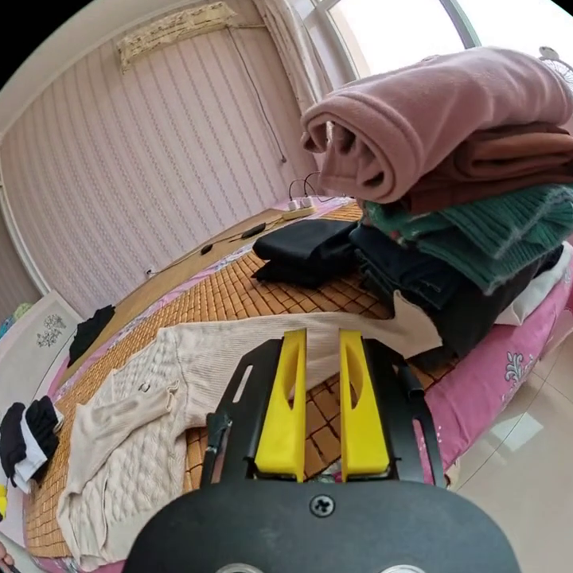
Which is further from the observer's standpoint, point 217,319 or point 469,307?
point 217,319

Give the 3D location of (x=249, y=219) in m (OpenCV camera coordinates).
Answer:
(-0.319, -0.568, 1.885)

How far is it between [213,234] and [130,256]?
0.76 m

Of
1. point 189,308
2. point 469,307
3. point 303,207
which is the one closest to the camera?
point 469,307

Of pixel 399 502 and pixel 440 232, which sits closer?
pixel 399 502

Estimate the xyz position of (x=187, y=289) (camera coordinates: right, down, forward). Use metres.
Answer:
(-0.447, 0.000, 0.979)

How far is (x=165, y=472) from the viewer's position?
0.23 m

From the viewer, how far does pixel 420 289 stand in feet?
0.80

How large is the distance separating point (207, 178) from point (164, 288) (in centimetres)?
105.6

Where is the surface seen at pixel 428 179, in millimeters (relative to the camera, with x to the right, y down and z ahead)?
(113, -96, 155)

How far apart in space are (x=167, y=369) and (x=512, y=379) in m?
0.66

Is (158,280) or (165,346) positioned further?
(158,280)

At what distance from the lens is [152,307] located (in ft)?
3.41

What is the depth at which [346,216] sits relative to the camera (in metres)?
0.89

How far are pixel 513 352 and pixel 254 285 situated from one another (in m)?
0.63

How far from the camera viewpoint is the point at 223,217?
1924 millimetres

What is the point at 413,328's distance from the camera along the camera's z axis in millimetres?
257

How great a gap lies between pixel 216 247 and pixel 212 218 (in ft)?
1.79

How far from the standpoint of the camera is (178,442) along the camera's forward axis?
276 mm

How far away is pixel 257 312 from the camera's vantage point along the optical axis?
520mm

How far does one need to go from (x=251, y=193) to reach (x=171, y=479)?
203.4 centimetres

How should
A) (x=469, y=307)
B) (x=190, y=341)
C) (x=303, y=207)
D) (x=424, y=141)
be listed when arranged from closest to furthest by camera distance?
(x=424, y=141)
(x=469, y=307)
(x=190, y=341)
(x=303, y=207)

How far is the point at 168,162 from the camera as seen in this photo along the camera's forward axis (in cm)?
161.4
